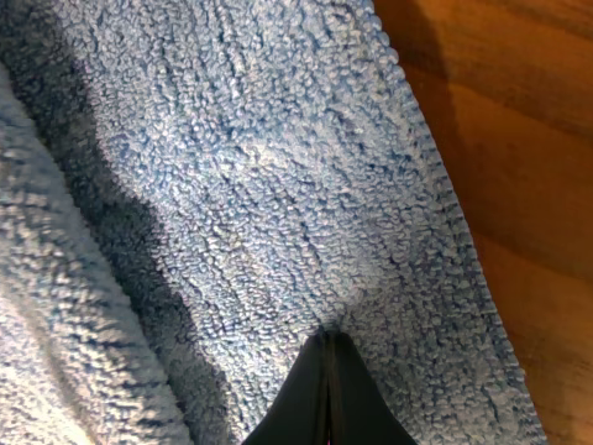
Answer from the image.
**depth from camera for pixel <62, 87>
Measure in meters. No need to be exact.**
0.09

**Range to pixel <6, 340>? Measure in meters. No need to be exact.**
0.10

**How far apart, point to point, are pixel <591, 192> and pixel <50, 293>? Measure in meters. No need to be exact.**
0.11

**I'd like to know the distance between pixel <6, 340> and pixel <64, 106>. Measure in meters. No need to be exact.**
0.06

